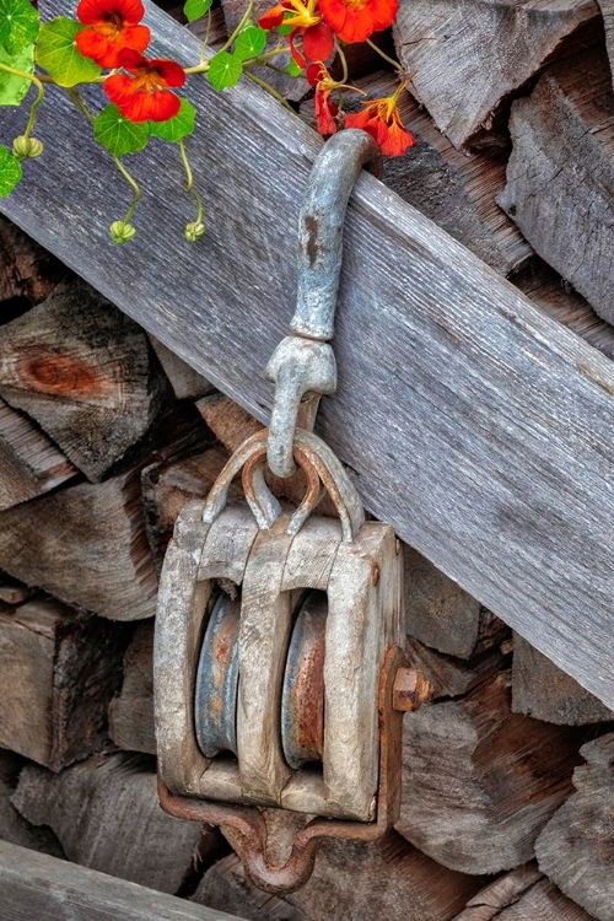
The camera sees the pulley wheel at column 305, row 684 at a depth of 1.2 m.
The depth of the plant stem at column 116, row 160 is 1.2 m.
The distance separating the point at column 195, row 761 and the split log at column 448, row 182 is roughly 0.4 m.
The z-distance from the camera to the metal shackle is 1.2 m.
In this image, the depth of the antique block and tackle is roughly 1.2 m.
From where the picture was taken, the red flower at column 145, row 87 is about 1.2 m away.
The red flower at column 145, row 87 lies at a distance from the antique block and tackle at column 290, row 609 of about 0.3 m.
